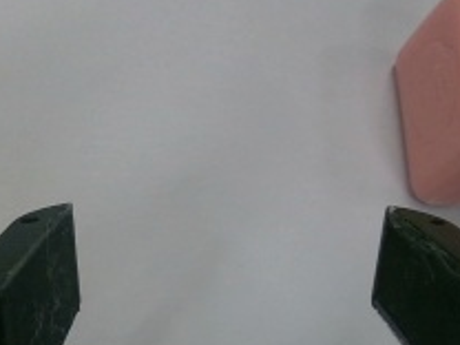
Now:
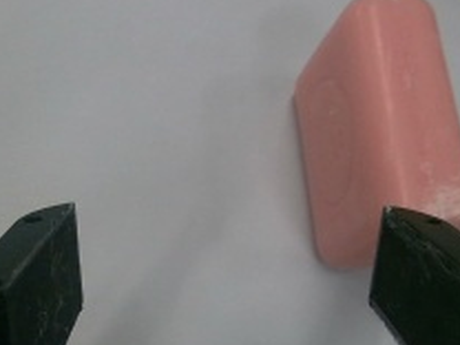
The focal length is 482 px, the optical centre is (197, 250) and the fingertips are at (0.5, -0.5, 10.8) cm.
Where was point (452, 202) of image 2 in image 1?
out of view
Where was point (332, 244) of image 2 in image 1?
[426, 178]
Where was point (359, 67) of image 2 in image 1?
out of view
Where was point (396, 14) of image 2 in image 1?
out of view
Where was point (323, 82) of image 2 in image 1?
[430, 44]
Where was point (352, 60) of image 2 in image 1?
out of view
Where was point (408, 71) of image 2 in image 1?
out of view
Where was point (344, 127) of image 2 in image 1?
[448, 75]
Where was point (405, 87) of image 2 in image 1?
out of view
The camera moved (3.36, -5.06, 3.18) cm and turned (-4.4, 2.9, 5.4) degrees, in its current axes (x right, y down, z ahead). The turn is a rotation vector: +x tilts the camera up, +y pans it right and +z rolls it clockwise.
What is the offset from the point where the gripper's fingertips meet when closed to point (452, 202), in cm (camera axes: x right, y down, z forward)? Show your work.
Match in image 1: out of view, so can't triangulate
Depth by eye ≈ 12.7 cm
Right of the camera = (x − centre x) × depth / focal length = (452 − 197) × 12.7 / 482 = 6.7 cm
Down from the camera = (y − centre y) × depth / focal length = (202 − 250) × 12.7 / 482 = -1.3 cm
From the fingertips = (right, down, depth) − fingertips = (6.7, -1.3, 12.7) − (0.5, -0.5, 10.8) = (6.2, -0.8, 1.9) cm
Between the fingers? no
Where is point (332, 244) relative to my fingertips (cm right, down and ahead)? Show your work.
Match in image 1: (426, 178)
Lens distortion: small
With the camera's turn undone = (426, 178) rotated by (4.4, -2.9, -5.4) degrees = (391, 122)
Shift in y = 122 − 244 = -122 px
Pixels from centre = 122 − 250 = -128 px
Depth = (focal length × move down − pixels from centre × move ahead) / shift = (482 × (-5.06) − (-128) × 3.18) / (-122) = (-2438.92 − (-407.04)) / (-122) = -2031.88 / (-122) = 16.7 cm
Right of the camera = (x − centre x) × depth / focal length = (332 − 197) × 16.7 / 482 = 4.7 cm
Down from the camera = (y − centre y) × depth / focal length = (244 − 250) × 16.7 / 482 = -0.2 cm
From the fingertips = (right, down, depth) − fingertips = (4.7, -0.2, 16.7) − (0.5, -0.5, 10.8) = (4.2, 0.3, 5.9) cm
Between the fingers? no
